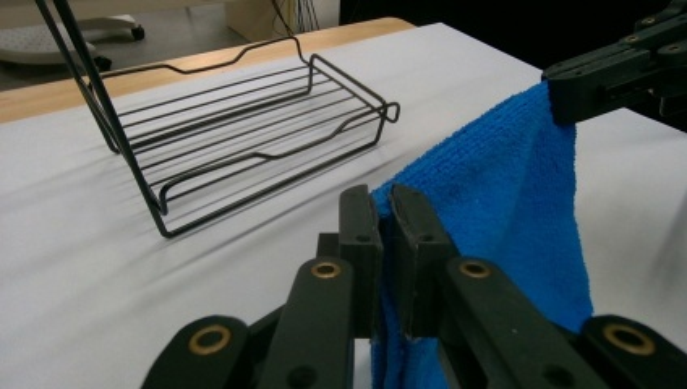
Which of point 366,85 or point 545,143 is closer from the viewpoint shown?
point 545,143

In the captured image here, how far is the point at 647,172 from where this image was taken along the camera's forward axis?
1.157 feet

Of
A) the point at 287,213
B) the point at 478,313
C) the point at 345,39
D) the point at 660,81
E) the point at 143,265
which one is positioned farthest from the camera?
the point at 345,39

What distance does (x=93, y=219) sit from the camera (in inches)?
9.31

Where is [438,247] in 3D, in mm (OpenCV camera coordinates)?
(20, 11, 76)

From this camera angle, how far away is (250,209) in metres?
0.259

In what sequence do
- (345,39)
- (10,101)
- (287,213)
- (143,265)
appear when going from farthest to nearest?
(345,39)
(10,101)
(287,213)
(143,265)

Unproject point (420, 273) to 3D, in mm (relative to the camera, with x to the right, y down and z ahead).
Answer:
(17, 17, 77)

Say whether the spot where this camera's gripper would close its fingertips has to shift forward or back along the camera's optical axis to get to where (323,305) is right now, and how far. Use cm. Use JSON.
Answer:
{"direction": "back", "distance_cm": 5.3}

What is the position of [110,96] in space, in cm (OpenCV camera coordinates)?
(-24.3, -10.3, 36.4)

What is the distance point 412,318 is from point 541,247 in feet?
0.407

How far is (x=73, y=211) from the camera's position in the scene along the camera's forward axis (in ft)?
0.787

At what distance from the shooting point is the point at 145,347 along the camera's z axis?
0.183m

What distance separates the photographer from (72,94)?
363 millimetres

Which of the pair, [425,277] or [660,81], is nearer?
[425,277]

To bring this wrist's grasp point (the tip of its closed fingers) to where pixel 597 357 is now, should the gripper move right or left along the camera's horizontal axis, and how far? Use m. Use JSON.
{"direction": "right", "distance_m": 0.030}

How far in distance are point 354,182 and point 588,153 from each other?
262 millimetres

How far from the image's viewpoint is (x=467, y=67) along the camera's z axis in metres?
0.487

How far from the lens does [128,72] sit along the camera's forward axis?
402 mm

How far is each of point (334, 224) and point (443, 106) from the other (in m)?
0.225

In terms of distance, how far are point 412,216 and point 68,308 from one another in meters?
0.208

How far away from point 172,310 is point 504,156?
192 mm

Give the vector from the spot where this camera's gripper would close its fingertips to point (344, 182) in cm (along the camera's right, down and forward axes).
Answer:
(-0.9, -1.8, 17.9)

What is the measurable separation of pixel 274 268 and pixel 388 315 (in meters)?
0.149

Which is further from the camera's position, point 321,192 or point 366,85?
point 366,85

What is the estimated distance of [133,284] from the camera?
0.207 metres

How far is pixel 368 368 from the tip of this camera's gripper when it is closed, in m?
0.114
